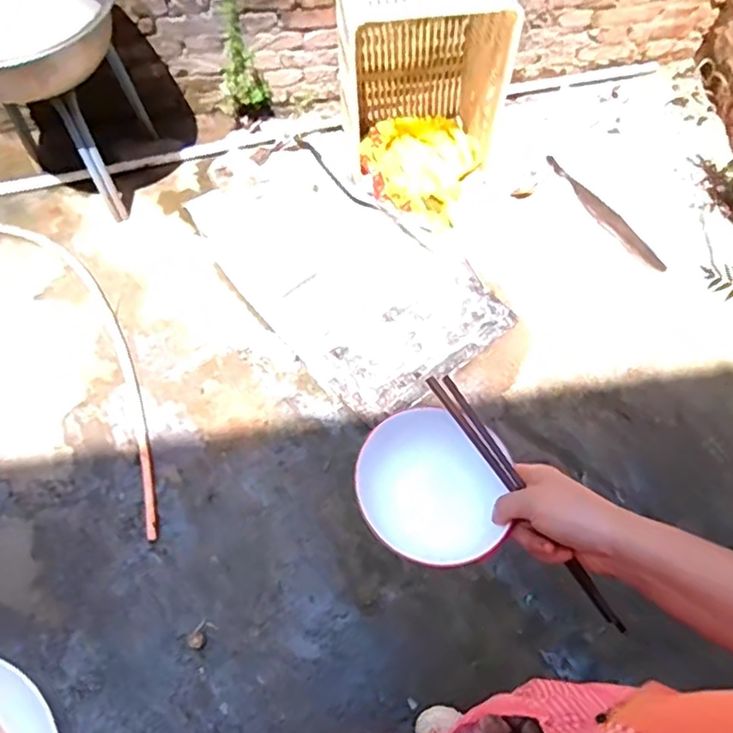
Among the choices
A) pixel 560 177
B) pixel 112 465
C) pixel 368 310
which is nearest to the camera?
pixel 112 465

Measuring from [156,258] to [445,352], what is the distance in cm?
83.1

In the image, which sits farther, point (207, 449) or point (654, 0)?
point (654, 0)

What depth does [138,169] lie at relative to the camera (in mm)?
1779

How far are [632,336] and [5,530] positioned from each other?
1685 mm

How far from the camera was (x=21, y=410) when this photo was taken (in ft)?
4.796

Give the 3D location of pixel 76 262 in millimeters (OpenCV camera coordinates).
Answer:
(-791, -285, 1656)

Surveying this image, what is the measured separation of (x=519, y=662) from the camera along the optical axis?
1.222 metres

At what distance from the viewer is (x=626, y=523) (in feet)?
1.476

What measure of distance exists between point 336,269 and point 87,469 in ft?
2.595

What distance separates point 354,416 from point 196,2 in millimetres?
1152

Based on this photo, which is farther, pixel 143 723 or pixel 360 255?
pixel 360 255

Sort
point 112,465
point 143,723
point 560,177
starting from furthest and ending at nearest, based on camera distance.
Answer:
point 560,177 → point 112,465 → point 143,723

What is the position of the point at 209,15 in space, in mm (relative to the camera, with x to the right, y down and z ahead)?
(-412, -923, 1598)

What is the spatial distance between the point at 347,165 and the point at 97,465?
102.2 centimetres

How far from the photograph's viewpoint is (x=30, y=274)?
64.41 inches

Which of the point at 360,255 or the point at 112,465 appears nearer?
the point at 112,465

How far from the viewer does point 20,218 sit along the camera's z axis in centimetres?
171.1

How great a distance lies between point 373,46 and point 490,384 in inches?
39.54

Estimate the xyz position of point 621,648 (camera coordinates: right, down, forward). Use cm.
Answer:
(51.8, 57.2, 123.0)

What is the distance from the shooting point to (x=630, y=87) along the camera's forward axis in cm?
186.8

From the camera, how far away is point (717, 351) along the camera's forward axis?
1669mm

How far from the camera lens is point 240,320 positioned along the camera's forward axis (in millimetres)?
1571
